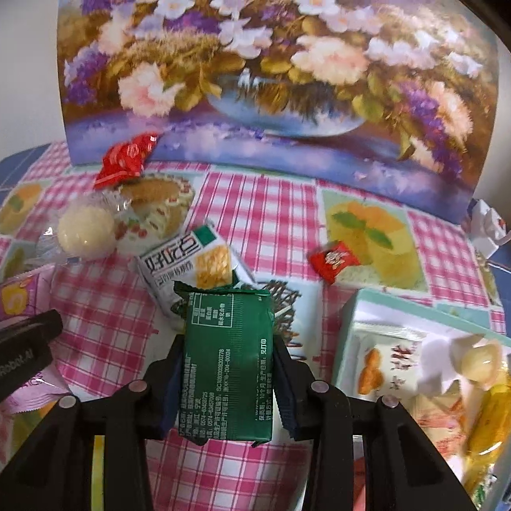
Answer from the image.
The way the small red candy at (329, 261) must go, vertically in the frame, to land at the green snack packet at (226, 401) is down.
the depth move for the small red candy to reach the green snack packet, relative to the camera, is closer
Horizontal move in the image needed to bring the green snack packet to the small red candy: right.
